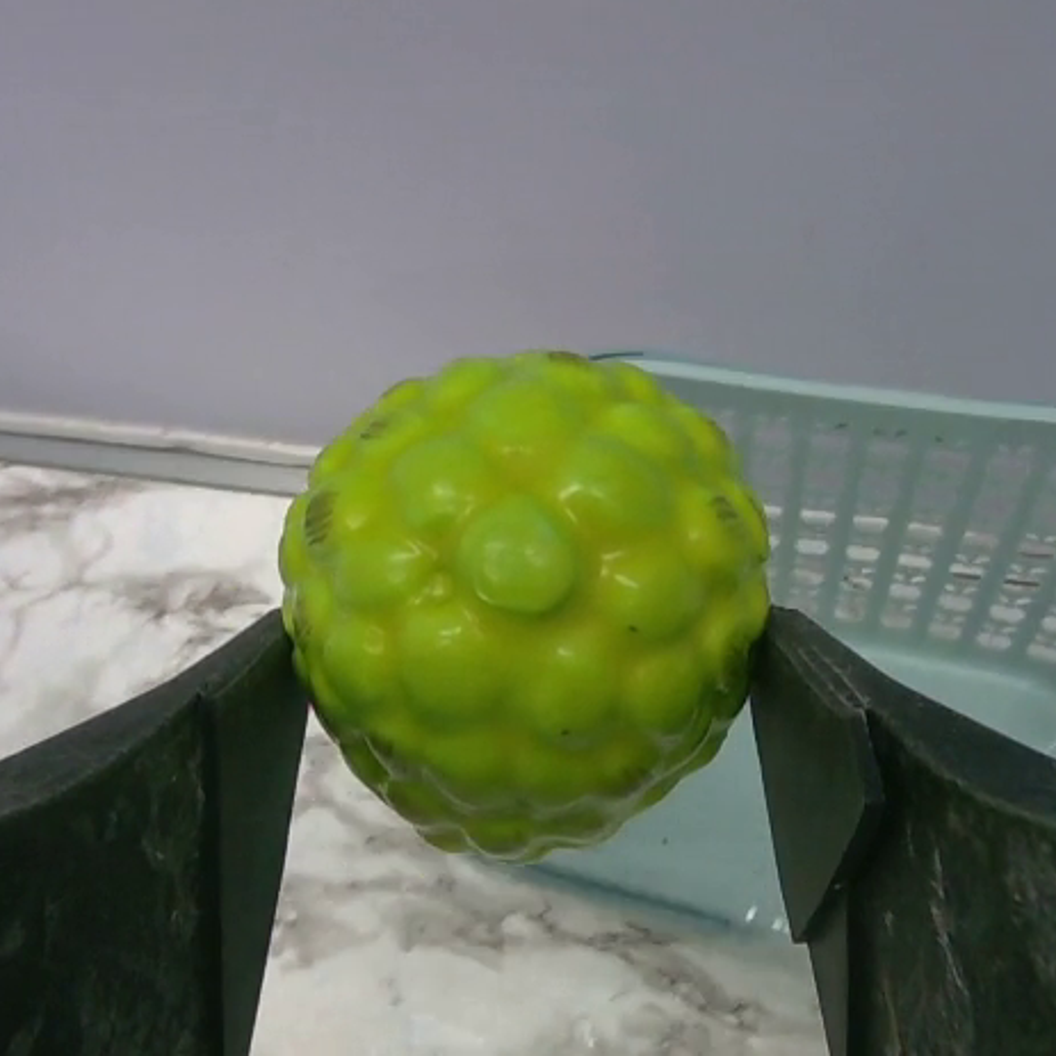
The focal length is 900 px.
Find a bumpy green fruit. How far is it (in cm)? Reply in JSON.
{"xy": [528, 543], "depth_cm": 11.1}
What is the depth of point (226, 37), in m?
0.348
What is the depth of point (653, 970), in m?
0.379
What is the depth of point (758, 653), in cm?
13.8
